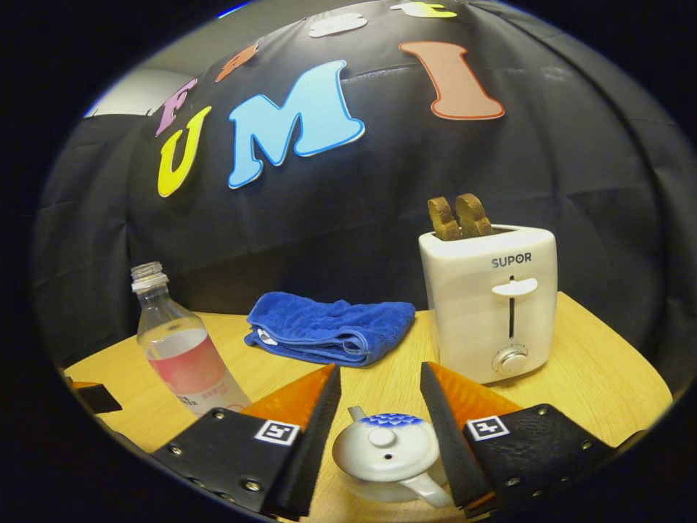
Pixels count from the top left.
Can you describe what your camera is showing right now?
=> My gripper is reaching over a table that holds a small teapot, a bottle, a folded cloth and a toaster with bread in it, with big letters on the backdrop behind.
Find the depth of the white toaster located at (491, 301).
=> Around 0.150 m.
What's the camera depth reading for the point at (360, 319)?
=> Around 0.365 m.
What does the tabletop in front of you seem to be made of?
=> The tabletop seems to be made of light-coloured wood.
Distance from the white toaster located at (491, 301) to the point at (493, 379)?
=> Around 0.092 m.
which is nearer, the point at (514, 136) or the point at (194, 264)
=> The point at (514, 136).
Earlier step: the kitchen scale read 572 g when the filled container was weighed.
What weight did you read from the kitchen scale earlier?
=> The kitchen scale read 572 g.
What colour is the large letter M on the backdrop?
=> Light blue
